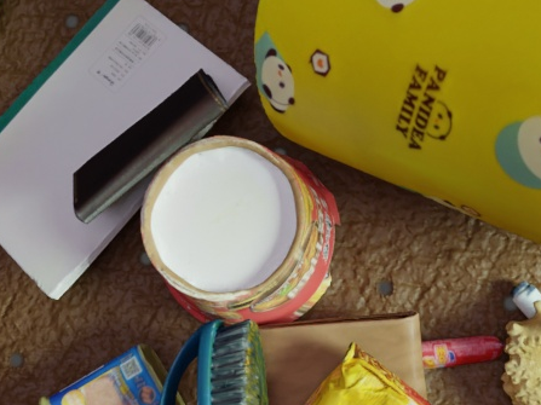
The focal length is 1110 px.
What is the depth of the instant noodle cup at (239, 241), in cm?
76.3
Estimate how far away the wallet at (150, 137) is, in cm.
75.1
